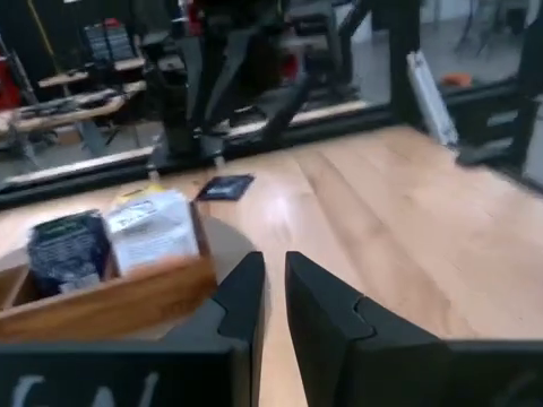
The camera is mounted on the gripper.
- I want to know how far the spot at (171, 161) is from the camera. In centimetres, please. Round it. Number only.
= 57
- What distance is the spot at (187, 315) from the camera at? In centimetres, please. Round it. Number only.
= 29
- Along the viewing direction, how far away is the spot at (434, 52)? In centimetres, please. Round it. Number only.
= 379
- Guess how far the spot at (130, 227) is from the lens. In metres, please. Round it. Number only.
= 0.28
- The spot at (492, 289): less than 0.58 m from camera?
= yes
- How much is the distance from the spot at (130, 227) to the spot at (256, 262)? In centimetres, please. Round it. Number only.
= 22
